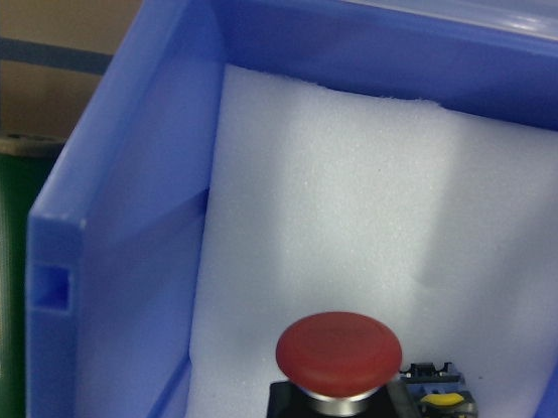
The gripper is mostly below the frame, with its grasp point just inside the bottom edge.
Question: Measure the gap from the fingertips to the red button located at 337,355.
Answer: Something like 0.9 in.

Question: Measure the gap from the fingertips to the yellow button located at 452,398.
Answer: Something like 2.2 in.

